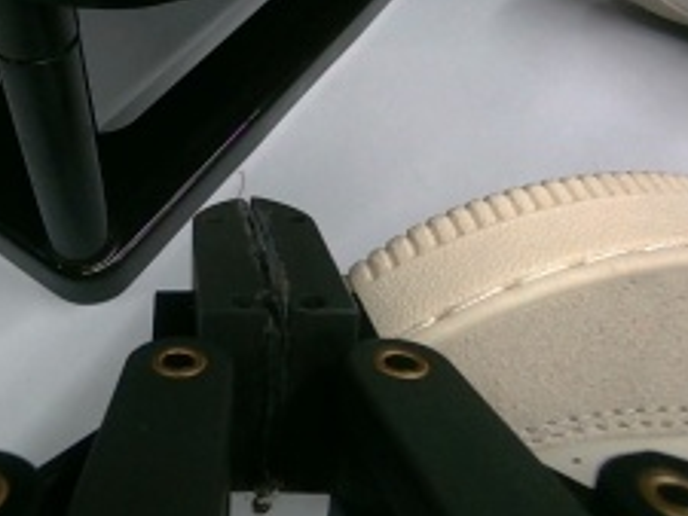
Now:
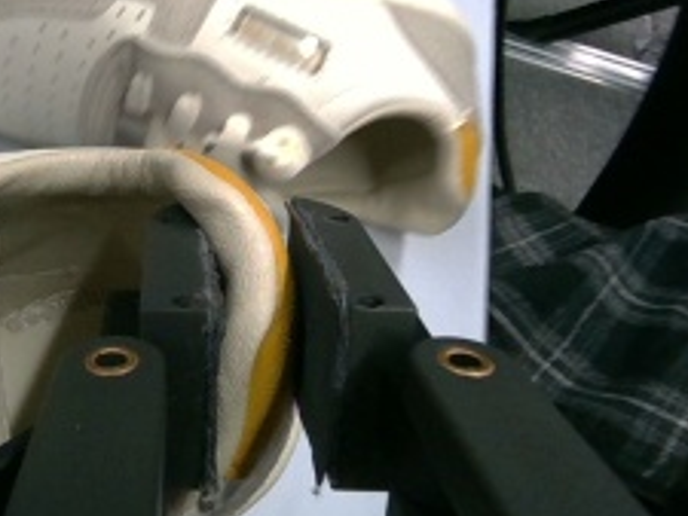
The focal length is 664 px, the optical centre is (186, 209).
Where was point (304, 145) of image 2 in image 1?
out of view
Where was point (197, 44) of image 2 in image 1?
out of view
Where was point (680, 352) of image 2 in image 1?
out of view
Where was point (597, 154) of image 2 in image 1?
out of view
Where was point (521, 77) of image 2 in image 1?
out of view
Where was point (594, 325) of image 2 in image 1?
out of view
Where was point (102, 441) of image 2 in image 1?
on the gripper
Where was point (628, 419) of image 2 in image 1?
out of view
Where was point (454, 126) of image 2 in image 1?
out of view
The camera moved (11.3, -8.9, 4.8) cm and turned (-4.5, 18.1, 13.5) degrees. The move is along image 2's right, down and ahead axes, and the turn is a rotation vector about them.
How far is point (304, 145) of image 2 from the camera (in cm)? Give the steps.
In image 1: out of view, so can't triangulate
Estimated depth ~ 16.0 cm
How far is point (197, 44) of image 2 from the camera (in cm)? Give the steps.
In image 1: out of view, so can't triangulate
Estimated depth ~ 16.1 cm
